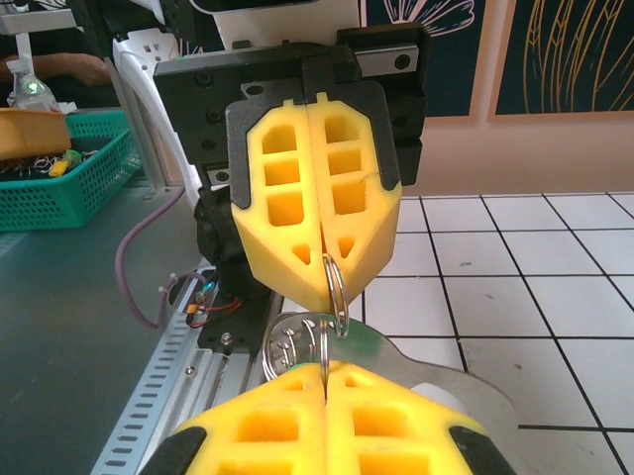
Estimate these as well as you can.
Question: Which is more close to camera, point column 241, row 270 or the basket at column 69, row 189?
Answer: Point column 241, row 270

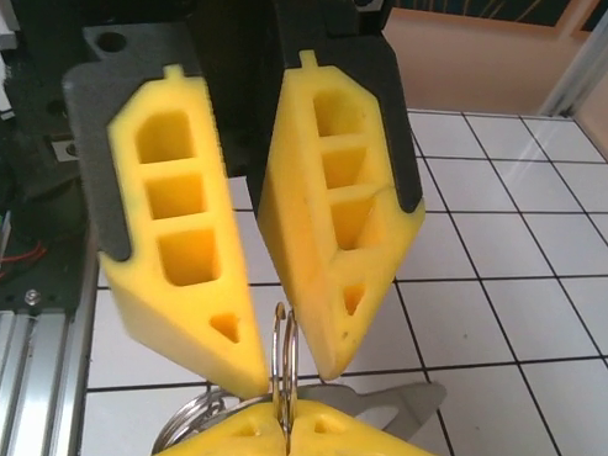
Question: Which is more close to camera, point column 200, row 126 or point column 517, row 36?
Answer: Point column 200, row 126

